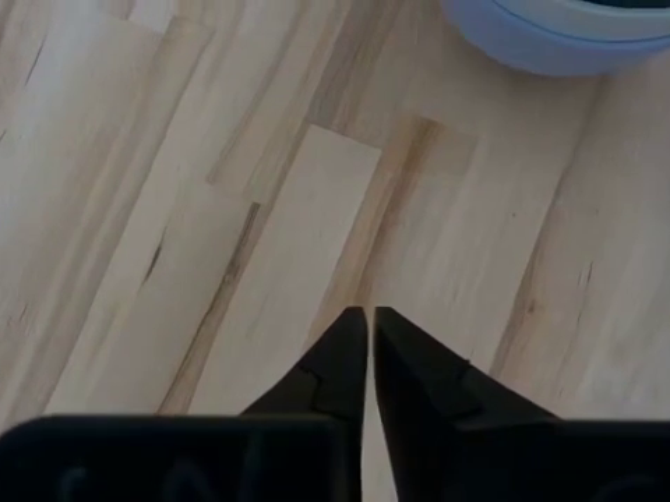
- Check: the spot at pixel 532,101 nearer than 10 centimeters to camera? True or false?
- false
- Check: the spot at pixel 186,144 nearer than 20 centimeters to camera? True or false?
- false
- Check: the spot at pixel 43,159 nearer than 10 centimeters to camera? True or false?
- false
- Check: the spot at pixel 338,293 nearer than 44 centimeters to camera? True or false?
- true
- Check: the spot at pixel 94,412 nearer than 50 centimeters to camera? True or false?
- true
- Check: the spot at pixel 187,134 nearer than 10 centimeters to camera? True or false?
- false
